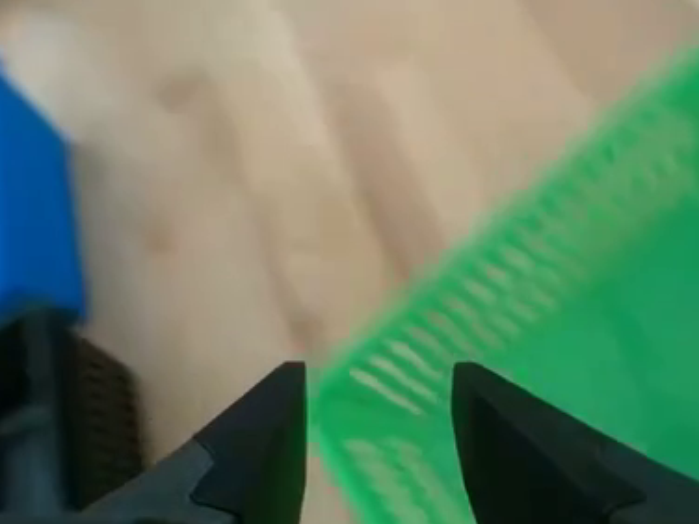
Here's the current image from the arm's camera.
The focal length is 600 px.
Which is the more faraway one, the spot at (692, 450) or the spot at (240, 78)?
The spot at (240, 78)

How far is the spot at (543, 203) from where the picture was taken?
6.4 inches

Could you estimate how far the green basket at pixel (655, 326) is from the camera?
7.4 inches

please estimate depth for the spot at (551, 379)
7.7 inches

How far is the spot at (530, 275) from me, looking through this camera?
7.1 inches

Does the spot at (372, 216) or the spot at (84, 441) sit farther from the camera?
The spot at (372, 216)

